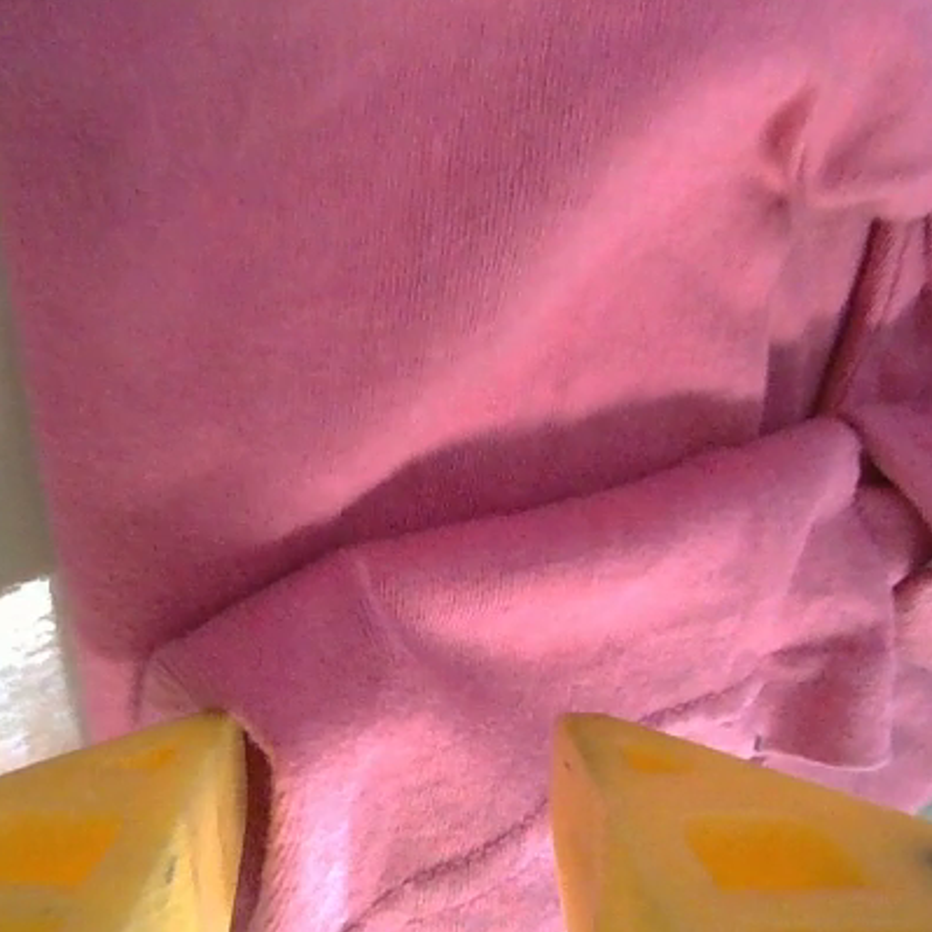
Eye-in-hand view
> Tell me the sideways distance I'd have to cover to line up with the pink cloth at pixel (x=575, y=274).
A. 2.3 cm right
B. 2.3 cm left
A.
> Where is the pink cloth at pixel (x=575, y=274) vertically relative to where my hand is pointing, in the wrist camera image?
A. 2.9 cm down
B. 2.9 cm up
B.
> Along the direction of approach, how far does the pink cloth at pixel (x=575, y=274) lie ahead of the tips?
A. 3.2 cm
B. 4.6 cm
B.
